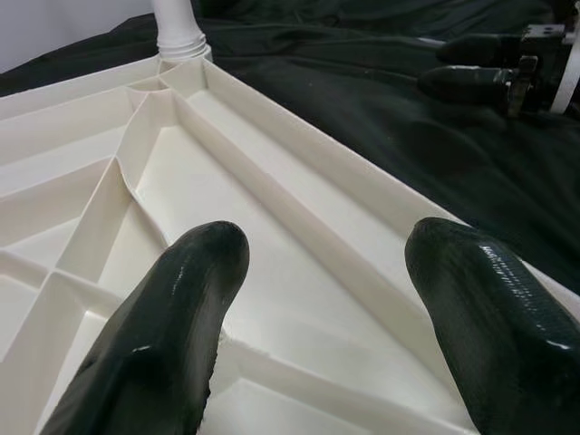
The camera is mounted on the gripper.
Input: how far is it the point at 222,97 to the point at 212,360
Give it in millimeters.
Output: About 286 mm.
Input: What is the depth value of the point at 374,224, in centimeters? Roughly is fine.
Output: About 20 cm.
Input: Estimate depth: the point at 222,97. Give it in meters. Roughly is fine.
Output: About 0.32 m.
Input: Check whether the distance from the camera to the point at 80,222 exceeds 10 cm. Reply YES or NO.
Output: YES.
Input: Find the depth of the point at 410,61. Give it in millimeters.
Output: About 387 mm.
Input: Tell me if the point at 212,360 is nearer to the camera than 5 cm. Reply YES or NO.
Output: NO.
